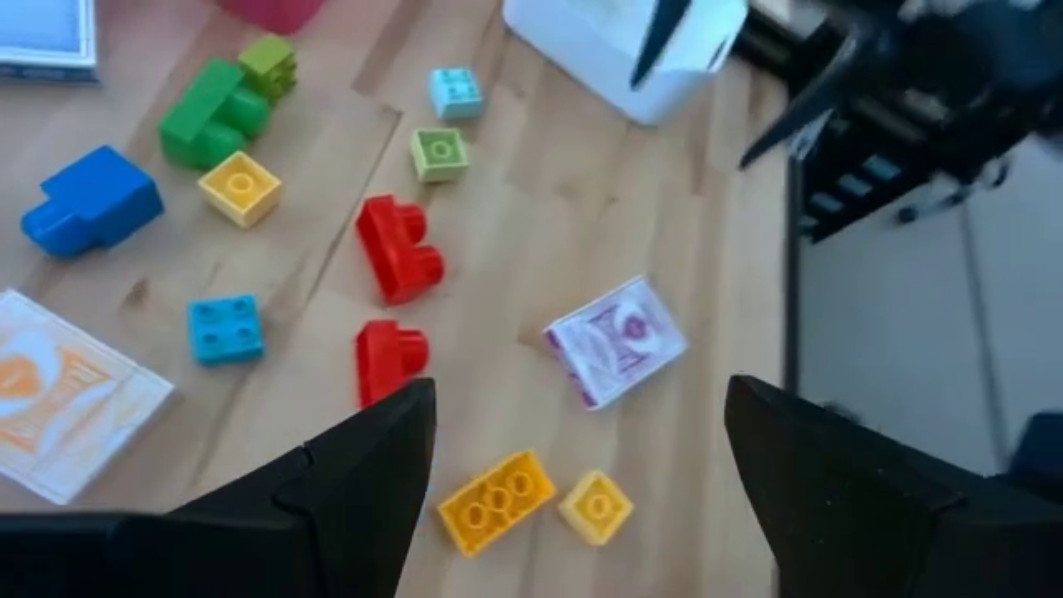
What does the yellow block at <510, 490> measure lengthwise (centimeters)? Digits only.
6.4
How far apart are the yellow block at <510, 490> and the box at <83, 397> in real space, point to point (centimeters)? Digits only.
22.0
How far does the camera sit from the yellow block at <510, 490> (centimeters)? Digits only.
31.4
Tell me the width of the yellow block at <510, 490> in the real world. Give it in centimeters. Digits only.
3.4
Camera-to-box at <83, 397> range (centimeters)? Digits only.
25.6
